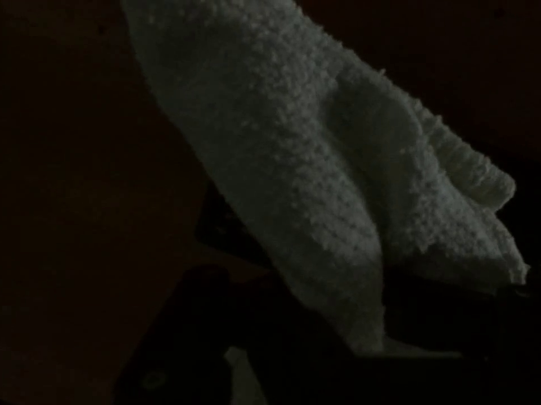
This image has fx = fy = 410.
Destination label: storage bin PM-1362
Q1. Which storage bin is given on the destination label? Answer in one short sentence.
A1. The label gives storage bin PM-1362.

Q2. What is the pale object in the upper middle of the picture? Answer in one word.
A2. Cloth

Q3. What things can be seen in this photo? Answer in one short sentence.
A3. A pale fuzzy cloth, dark gripper parts and a dark reddish-brown surface.

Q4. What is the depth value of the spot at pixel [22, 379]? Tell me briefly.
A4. Somewhere near 421 mm.

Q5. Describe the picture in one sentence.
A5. In a very dim scene, a pale, fuzzy cloth lies across the view above black gripper parts, with a dark brownish surface behind it.

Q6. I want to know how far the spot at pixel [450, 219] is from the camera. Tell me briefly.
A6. Around 128 mm.

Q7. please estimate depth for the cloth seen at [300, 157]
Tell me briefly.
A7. I'd estimate 115 mm.

